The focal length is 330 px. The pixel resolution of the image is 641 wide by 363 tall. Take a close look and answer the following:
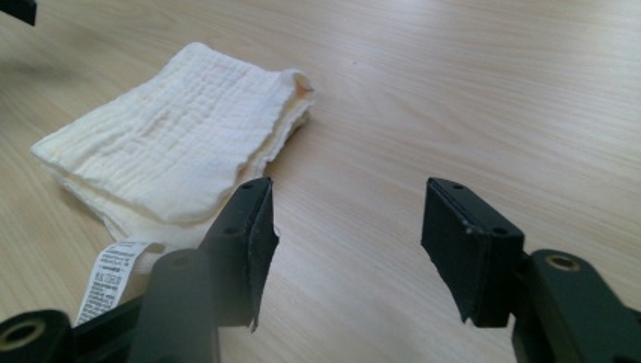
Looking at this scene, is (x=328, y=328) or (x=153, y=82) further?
(x=153, y=82)

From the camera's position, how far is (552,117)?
207mm

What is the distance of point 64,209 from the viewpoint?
212 mm

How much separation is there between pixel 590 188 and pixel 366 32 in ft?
0.693

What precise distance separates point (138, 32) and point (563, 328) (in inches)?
16.76

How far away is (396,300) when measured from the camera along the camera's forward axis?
0.151m

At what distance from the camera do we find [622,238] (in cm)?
15.6

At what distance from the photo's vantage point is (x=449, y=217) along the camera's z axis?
0.264ft

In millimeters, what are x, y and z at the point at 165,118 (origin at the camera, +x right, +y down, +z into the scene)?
(-106, -43, 225)

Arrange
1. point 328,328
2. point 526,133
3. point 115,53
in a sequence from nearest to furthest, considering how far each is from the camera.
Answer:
point 328,328 < point 526,133 < point 115,53

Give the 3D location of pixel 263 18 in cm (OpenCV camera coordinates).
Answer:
(-5.8, -16.7, 33.6)

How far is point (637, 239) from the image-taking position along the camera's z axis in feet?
0.507

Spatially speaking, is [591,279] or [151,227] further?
[151,227]

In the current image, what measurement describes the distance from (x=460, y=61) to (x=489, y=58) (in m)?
0.022

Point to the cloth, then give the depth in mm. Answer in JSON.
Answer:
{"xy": [170, 148], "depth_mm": 212}

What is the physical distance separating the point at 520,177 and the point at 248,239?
0.561ft

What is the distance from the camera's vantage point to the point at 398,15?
0.308 m

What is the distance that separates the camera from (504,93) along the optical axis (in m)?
0.227
